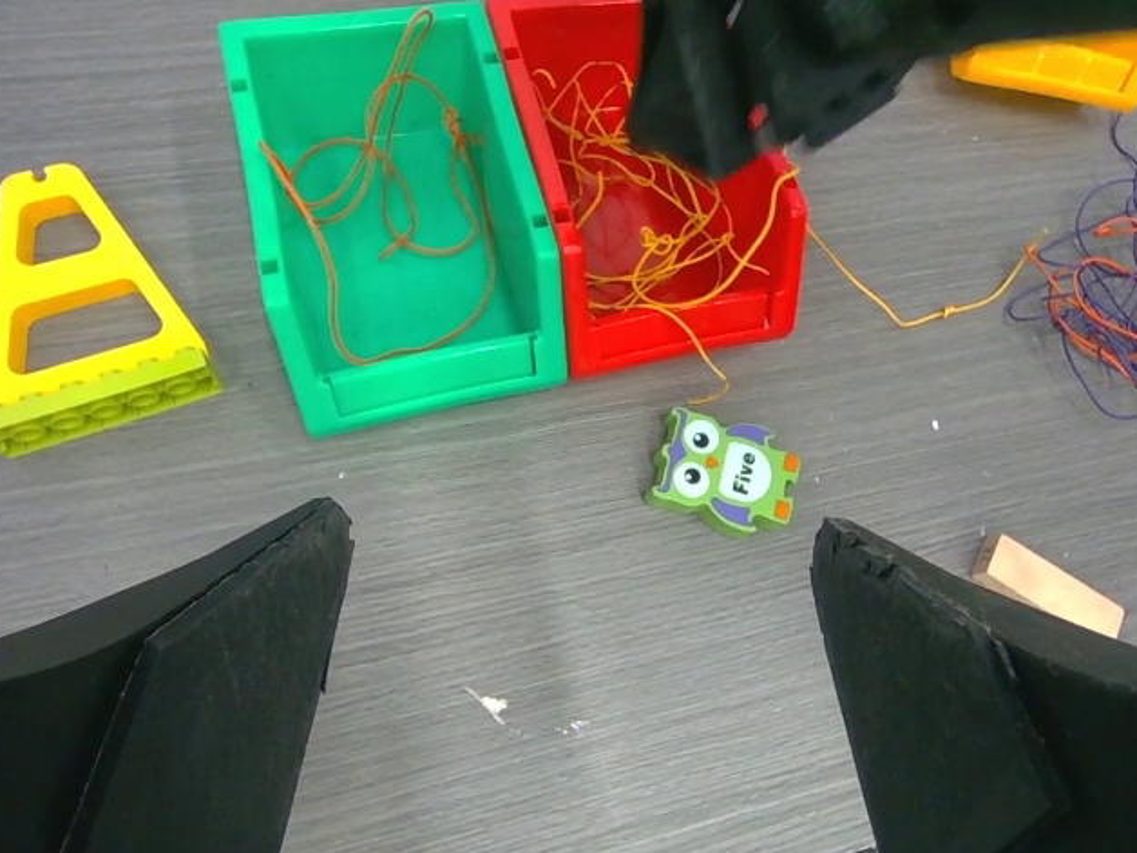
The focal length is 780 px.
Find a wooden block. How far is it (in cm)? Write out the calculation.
Pixel: (1014, 571)
Endpoints: (980, 554), (1122, 617)
Apparent size = √((1122 − 980)² + (617 − 554)²) = 155 px
Real size ≈ 8.0 cm
Distance from the camera = focal length × real size / apparent size = 780 × 8.0 / 155 = 40.3 cm
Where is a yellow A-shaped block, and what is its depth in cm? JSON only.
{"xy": [49, 406], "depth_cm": 32.7}
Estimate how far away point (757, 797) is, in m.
0.356
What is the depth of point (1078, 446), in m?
0.442
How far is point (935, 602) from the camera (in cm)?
9.8
